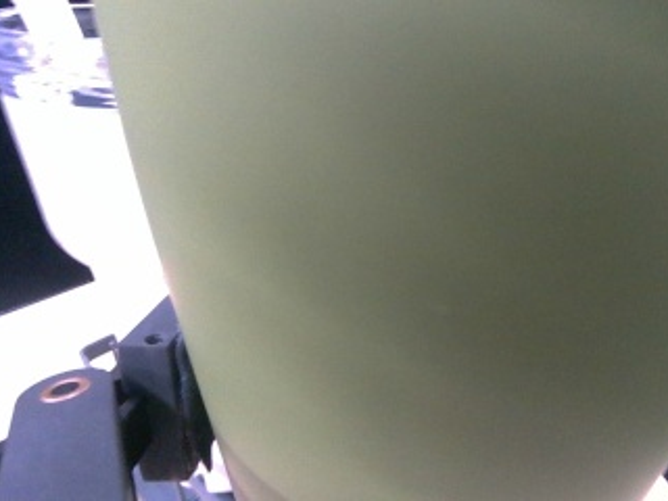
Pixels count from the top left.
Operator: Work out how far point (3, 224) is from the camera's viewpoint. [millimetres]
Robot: 419 millimetres from the camera.
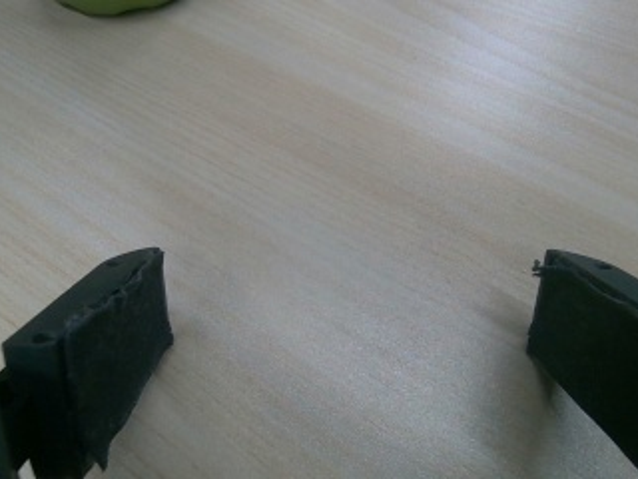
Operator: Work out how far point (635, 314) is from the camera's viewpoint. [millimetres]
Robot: 64 millimetres from the camera.
